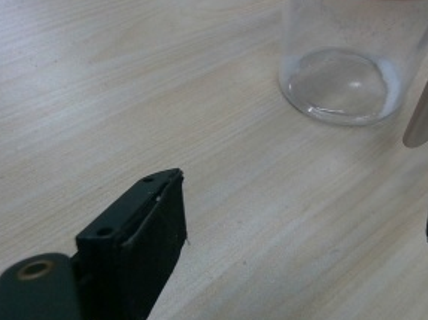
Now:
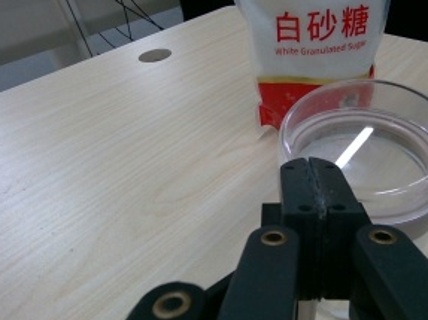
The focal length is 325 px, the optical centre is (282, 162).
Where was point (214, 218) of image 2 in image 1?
[256, 30]
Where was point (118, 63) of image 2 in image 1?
out of view
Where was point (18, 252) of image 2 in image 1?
[53, 21]
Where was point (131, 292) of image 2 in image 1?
[167, 71]
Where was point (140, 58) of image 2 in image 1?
out of view
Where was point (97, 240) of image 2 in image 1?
[134, 26]
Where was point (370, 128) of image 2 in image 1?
out of view
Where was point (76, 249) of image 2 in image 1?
[112, 29]
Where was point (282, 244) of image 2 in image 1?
on the gripper
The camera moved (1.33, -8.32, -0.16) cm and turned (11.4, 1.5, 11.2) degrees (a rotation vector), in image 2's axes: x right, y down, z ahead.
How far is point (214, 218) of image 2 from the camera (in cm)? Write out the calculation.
In image 1: (256, 30)
Lens distortion: small
Without the rotation = (256, 30) rotated by (-11.4, -1.5, -11.2) degrees = (231, 108)
Parallax in y = 108 - 218 = -110 px
Pixels from centre = 108 - 162 = -54 px
Depth = (focal length × move down - pixels from centre × move ahead) / parallax = (325 × (-8.32) - (-54) × (-0.16)) / (-110) = (-2704 - 8.64) / (-110) = -2712.64 / (-110) = 24.7 cm
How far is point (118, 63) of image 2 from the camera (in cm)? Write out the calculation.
In image 1: out of view, so can't triangulate
Depth ≈ 46.1 cm
